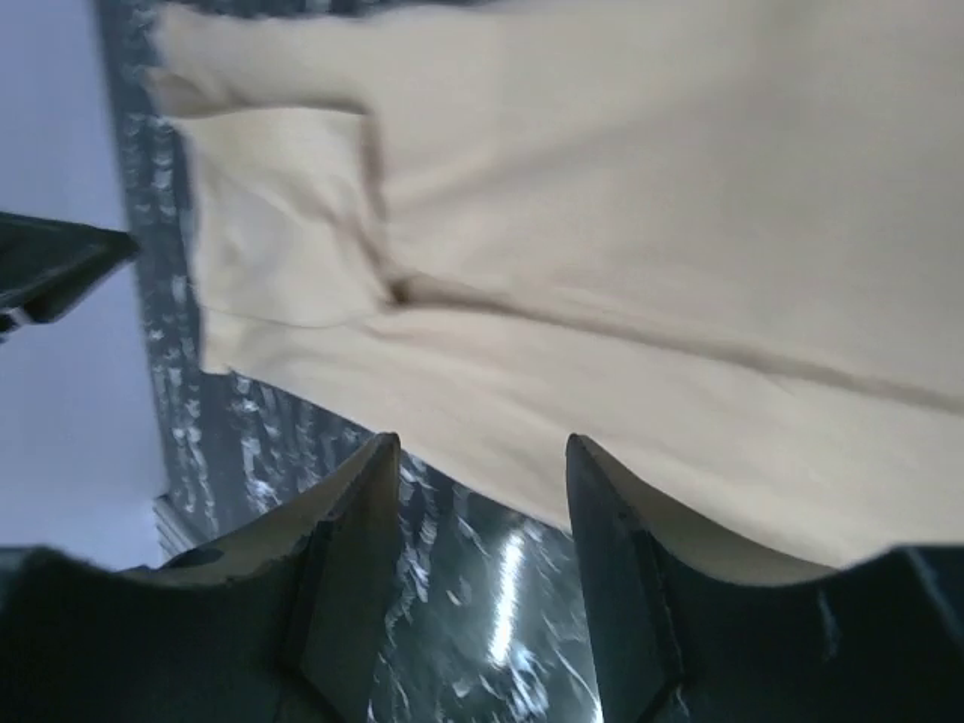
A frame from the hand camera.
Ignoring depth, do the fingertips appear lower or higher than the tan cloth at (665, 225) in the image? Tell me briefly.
The fingertips are lower in the image.
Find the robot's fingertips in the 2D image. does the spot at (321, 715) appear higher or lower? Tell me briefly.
The spot at (321, 715) is lower in the 2D image.
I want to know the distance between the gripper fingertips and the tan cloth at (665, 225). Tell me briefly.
approx 11.0 cm
